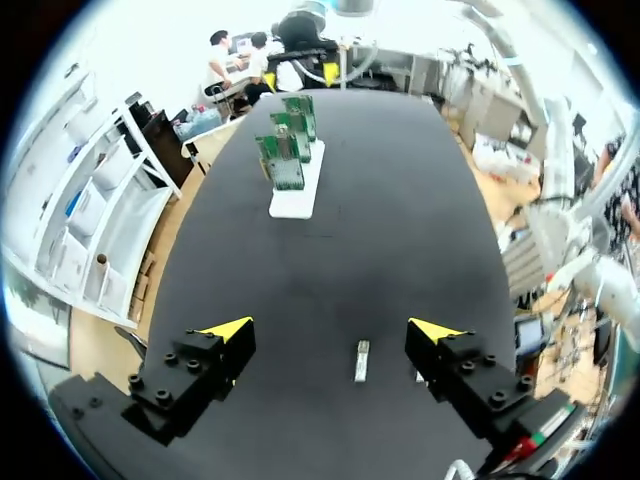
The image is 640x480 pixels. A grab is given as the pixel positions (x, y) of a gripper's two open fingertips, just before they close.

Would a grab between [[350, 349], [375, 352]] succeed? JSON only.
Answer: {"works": true}

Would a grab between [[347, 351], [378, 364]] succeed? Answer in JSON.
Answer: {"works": true}

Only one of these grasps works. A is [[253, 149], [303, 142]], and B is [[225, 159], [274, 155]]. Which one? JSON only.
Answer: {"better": "A", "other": "finger_hits_object"}

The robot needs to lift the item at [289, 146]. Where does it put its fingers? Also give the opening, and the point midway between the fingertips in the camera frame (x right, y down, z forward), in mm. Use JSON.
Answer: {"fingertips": [[251, 148], [306, 145]], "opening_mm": 89, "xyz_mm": [-78, -147, 285]}

